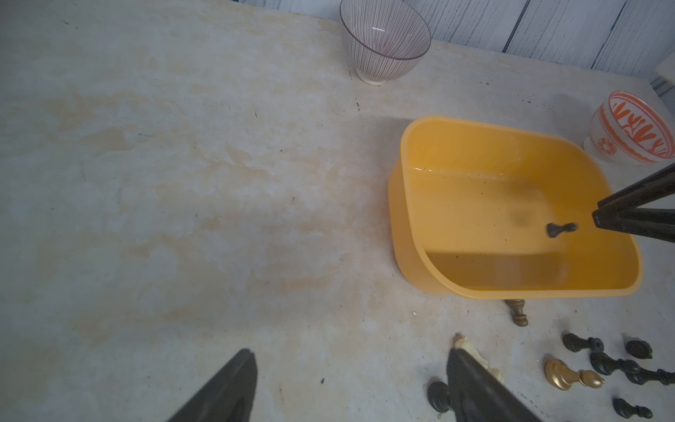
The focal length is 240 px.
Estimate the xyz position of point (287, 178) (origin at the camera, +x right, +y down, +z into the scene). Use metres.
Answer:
(-0.059, -0.041, 0.245)

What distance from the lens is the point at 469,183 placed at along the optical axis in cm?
29.3

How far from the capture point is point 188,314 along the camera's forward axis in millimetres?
184

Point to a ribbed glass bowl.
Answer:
(383, 39)

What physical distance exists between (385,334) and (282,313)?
0.300 feet

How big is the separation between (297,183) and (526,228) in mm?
278

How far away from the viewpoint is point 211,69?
0.27 m

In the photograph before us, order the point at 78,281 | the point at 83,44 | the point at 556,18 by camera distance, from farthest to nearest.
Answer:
1. the point at 556,18
2. the point at 83,44
3. the point at 78,281

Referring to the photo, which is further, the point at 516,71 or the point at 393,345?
the point at 516,71

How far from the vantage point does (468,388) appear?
0.08 metres

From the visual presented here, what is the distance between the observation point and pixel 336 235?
234 mm

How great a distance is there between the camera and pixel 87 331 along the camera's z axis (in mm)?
167

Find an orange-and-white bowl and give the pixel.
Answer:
(635, 131)

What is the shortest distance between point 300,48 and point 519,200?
342 mm

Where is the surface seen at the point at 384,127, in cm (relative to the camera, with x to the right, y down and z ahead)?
(5.1, -11.0, 30.0)

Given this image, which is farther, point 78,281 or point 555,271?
point 555,271

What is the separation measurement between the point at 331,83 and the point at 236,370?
1.029ft

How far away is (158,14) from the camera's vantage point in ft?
0.93

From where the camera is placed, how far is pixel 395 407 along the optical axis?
192 millimetres
